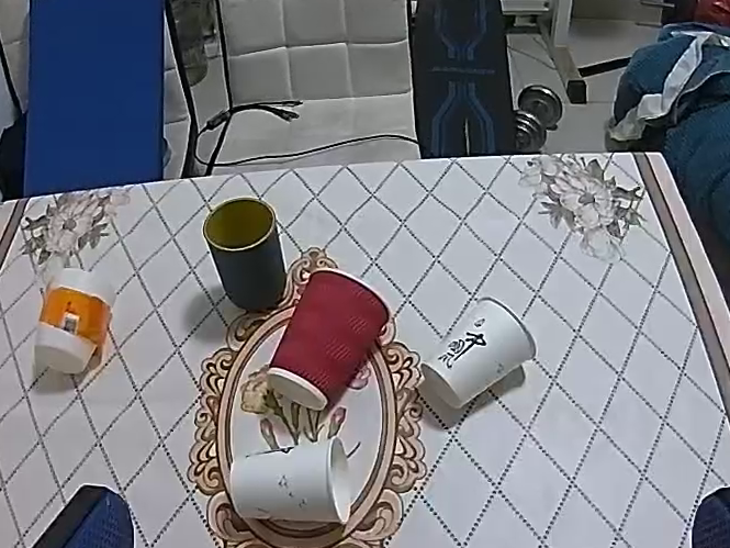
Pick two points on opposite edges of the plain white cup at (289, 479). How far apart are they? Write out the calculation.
Actual size ≈ 5.8 cm
Opposite edges: (289, 449), (289, 521)
Size in pixels = 521 - 449 = 72 px
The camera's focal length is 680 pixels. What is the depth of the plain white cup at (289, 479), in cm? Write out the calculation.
Distance from the camera = focal length × actual size / size in pixels = 680 × 5.8 / 72 = 54.8 cm
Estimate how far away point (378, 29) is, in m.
1.344
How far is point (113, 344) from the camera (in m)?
0.673
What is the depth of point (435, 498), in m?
0.572
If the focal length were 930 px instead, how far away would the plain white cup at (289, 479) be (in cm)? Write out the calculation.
Distance from the camera = focal length × actual size / size in pixels = 930 × 5.8 / 72 = 74.9 cm
